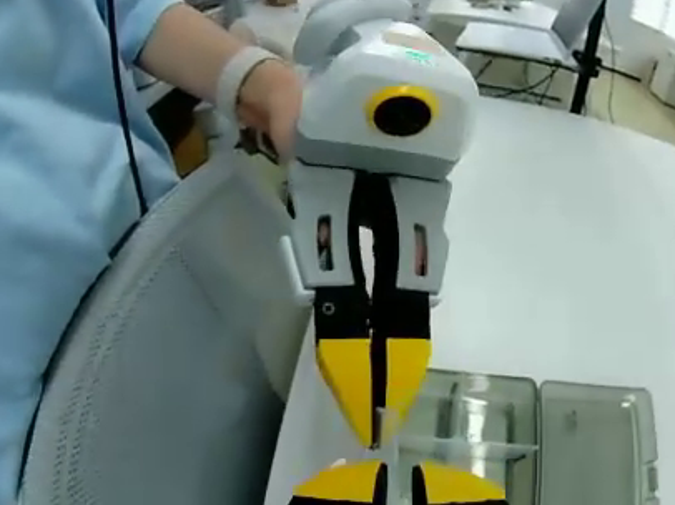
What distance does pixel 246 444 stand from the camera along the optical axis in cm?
28.1

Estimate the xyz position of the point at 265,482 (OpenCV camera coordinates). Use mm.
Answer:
(-80, 218, 285)

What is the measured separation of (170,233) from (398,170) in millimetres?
185

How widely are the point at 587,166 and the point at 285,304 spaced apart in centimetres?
50.4

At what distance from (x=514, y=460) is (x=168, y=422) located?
274 mm

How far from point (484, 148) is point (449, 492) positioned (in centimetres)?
52.4

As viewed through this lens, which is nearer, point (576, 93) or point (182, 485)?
point (182, 485)

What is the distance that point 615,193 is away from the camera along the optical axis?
0.407 m

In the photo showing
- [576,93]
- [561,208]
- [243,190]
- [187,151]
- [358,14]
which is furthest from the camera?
[187,151]

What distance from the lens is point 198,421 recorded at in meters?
0.255

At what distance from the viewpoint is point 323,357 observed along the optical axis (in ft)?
0.442

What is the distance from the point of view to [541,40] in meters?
0.678

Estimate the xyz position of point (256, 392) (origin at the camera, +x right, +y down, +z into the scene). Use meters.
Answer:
(-0.079, 0.127, 0.305)

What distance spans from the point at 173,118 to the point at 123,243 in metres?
1.596

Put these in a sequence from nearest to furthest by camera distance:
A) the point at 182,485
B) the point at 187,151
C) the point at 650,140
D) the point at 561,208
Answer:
the point at 182,485, the point at 561,208, the point at 650,140, the point at 187,151

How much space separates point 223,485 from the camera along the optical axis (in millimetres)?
250

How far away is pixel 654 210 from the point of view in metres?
0.377

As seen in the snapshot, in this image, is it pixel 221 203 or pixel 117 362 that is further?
pixel 221 203

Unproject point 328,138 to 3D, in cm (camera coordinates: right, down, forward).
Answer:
(-0.5, -4.8, 14.4)

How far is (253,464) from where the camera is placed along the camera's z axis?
0.281 meters

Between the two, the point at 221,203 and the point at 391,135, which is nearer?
the point at 391,135

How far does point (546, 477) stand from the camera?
6.83 inches

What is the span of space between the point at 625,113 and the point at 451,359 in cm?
338.8
